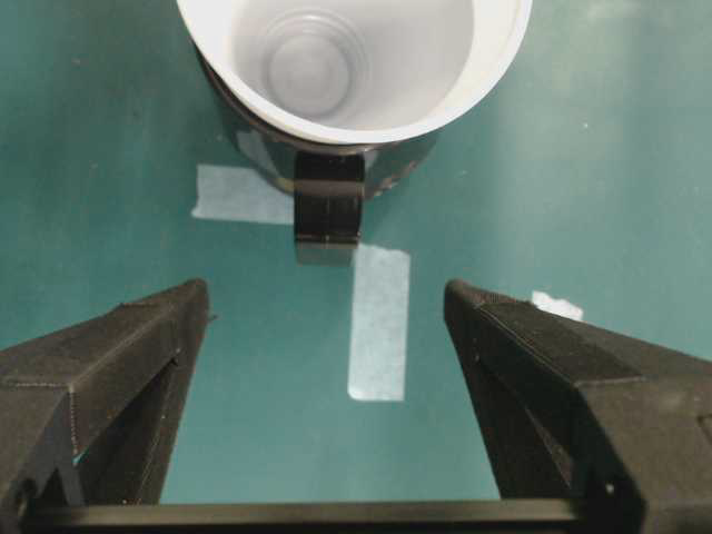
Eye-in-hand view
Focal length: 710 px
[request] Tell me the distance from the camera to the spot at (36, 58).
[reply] 0.234 m
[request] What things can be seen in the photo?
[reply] A mug, pieces of tape, gripper fingers, a green surface
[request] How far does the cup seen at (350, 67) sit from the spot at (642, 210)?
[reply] 0.106 m
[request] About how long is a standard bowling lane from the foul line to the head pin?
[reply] A standard bowling lane is about 18 metres (60 feet) from the foul line to the head pin.
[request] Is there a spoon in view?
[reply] No, there is no spoon in view.
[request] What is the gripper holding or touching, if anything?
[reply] Nothing
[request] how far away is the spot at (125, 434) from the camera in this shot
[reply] 0.121 m
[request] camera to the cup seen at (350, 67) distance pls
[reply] 0.228 m
